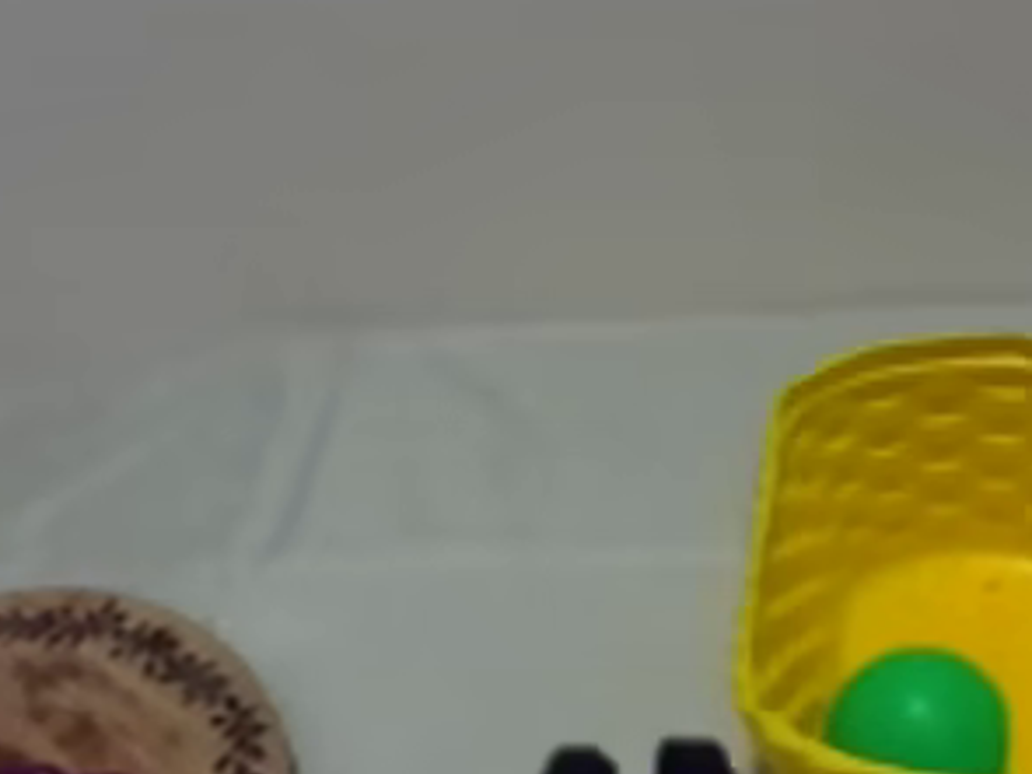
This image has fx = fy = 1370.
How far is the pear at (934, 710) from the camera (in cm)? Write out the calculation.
Physical size: about 5.8 cm
Edges: (839, 695), (1008, 723)
Size in pixels = sqrt((1008 - 839)^2 + (723 - 695)^2) = 171 px
Distance = focal length * physical size / size in pixels = 1370 * 5.8 / 171 = 46.5 cm
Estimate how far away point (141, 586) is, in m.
0.587
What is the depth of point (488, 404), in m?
0.674
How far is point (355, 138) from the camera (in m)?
0.674
